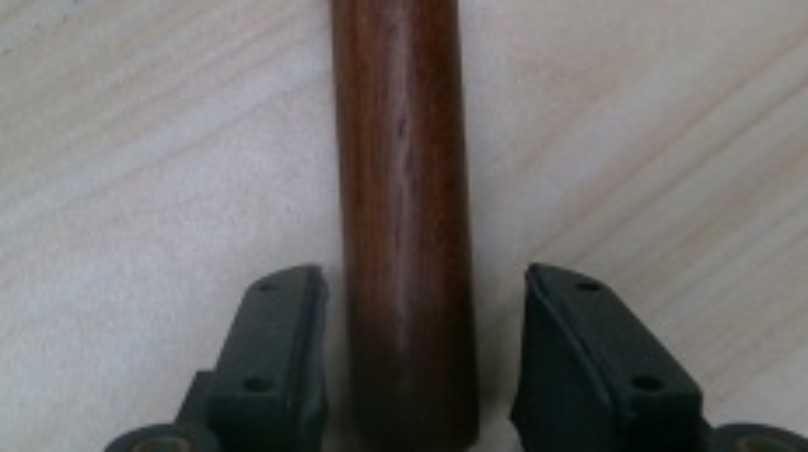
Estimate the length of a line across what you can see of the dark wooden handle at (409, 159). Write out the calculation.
Real size ≈ 1.5 cm
Endpoints: (339, 164), (461, 157)
Size in pixels = √((461 - 339)² + (164 - 157)²) = 122 px
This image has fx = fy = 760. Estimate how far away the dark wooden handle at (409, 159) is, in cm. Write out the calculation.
Depth = focal length × real size / size in pixels = 760 × 1.5 / 122 = 9.3 cm
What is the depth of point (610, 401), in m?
0.072
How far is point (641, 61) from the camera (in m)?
0.117
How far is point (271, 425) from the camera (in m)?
0.069
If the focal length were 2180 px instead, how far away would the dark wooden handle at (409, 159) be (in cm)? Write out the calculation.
Depth = focal length × real size / size in pixels = 2180 × 1.5 / 122 = 26.8 cm
